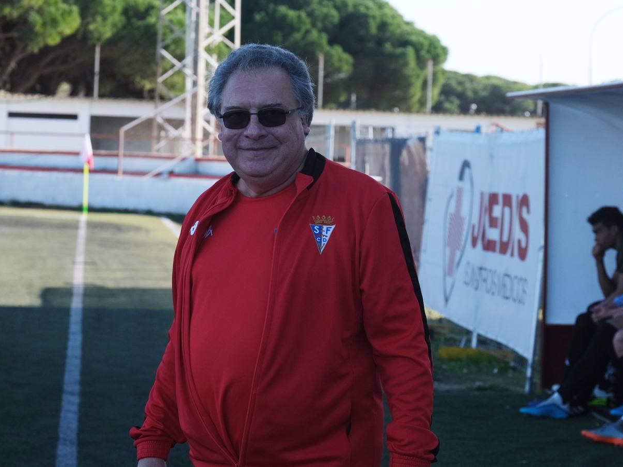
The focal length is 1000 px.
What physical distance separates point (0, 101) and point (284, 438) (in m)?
50.0

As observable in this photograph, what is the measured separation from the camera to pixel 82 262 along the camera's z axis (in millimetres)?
15337

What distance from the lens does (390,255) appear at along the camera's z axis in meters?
2.50

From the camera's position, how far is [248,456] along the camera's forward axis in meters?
2.55

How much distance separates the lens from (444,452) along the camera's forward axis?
6156mm

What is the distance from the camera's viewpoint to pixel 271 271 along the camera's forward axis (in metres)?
2.52

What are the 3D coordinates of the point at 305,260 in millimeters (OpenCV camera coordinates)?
(-16, 67, 2506)

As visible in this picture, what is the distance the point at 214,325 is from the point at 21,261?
12970mm

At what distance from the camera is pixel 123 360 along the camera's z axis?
8.55 meters

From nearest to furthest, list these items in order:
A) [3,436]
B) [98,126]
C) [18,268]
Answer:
[3,436] → [18,268] → [98,126]

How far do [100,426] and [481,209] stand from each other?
4372 mm

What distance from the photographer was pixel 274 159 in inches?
104

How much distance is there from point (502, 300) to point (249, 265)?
640cm

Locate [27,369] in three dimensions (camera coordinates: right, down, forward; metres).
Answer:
(-2.26, 1.08, 7.97)

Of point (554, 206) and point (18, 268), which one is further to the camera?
point (18, 268)

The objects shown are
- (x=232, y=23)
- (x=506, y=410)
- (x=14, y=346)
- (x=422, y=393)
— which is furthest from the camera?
(x=232, y=23)

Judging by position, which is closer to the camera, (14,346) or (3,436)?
(3,436)

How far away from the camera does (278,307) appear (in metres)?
2.49

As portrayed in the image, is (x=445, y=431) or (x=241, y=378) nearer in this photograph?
(x=241, y=378)

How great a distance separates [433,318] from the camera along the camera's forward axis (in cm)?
1187

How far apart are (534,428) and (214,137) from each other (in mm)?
26329

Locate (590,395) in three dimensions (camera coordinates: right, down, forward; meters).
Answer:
(1.98, 1.15, 7.12)

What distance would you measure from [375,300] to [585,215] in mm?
5858
